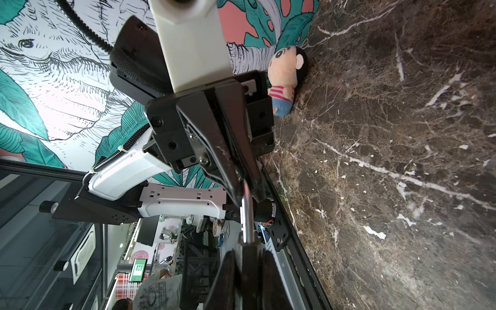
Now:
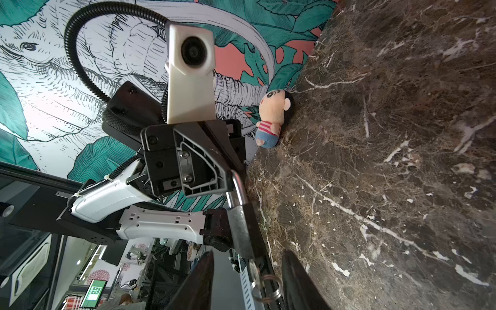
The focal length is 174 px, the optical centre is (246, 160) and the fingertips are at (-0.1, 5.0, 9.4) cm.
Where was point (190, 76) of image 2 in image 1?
[183, 25]
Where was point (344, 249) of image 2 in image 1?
[378, 211]
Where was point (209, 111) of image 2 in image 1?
[223, 70]
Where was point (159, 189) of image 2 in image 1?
[179, 167]
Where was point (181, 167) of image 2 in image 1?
[194, 147]
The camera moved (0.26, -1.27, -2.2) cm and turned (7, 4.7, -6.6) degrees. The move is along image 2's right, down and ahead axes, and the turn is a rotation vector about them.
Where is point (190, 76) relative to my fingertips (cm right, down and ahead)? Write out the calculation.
In image 1: (183, 25)
Lens distortion: small
Without the rotation = (183, 25) rotated by (-7, -4.7, 6.6) degrees = (187, 47)
Disparity in y = 47 - 76 = -29 px
Pixels from centre = 47 - 160 = -113 px
Depth = (focal length * move down - pixels from centre * move ahead) / disparity = (174 * (-1.27) - (-113) * (-2.2)) / (-29) = (-220.98 - 248.6) / (-29) = -469.58 / (-29) = 16.2 cm
Right of the camera: about -5.2 cm
Down from the camera: about -7.3 cm
From the fingertips = (right, down, depth) - fingertips = (-5.2, -7.3, 16.2) - (-0.1, 5.0, 9.4) = (-5.1, -12.3, 6.8) cm
If I closed now, would that point be between the fingertips? no
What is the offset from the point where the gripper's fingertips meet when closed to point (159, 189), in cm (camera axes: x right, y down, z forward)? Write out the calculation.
In image 1: (179, 167)
Lens distortion: small, but non-square pixels can throw off triangulation
Depth by eye: about 17.4 cm
Right of the camera: about -8.6 cm
Down from the camera: about 2.7 cm
From the fingertips = (right, down, depth) - fingertips = (-8.6, 2.7, 17.4) - (-0.1, 5.0, 9.4) = (-8.5, -2.3, 8.0) cm
If I closed now, would that point be between the fingertips? no
